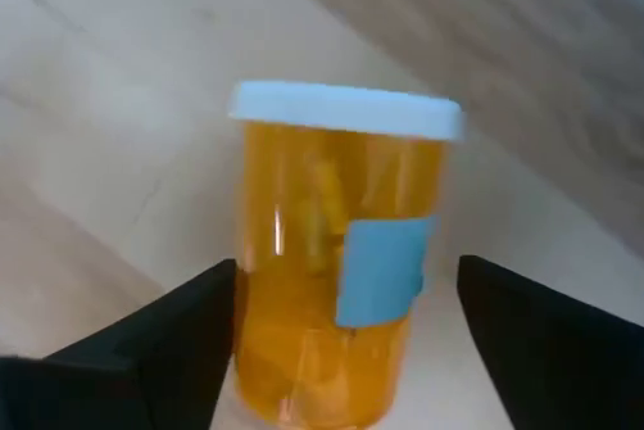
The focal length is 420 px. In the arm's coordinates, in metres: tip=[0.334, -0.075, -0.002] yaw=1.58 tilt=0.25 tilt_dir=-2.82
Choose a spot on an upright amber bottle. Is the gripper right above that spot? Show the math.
Upright amber bottle: pixel (336, 250)
Going straight down, the gripper lands at: (347, 275)
Offset right in the picture ≈ -0.003 m
Offset up in the picture ≈ 0.013 m
Picture right, in the arm's axes = (cos(yaw), sin(yaw)) = (cos(1.58), sin(1.58)) = (-0.009, 1.000)
Picture up, in the arm's axes = (-sin(yaw), cos(yaw)) = (-1.000, -0.009)
Move = offset right * picture right + offset up * picture up = -0.003 * (-0.009, 1.000) + 0.013 * (-1.000, -0.009) = (-0.013, -0.003) m
New position = tip + move = (0.334, -0.075) + (-0.013, -0.003) = (0.321, -0.078) m
Distance to move = sqrt((-0.013)^2 + (-0.003)^2) = 0.013 m
Lined up (within 0.02 m)? 0.013 < 0.02, so yes
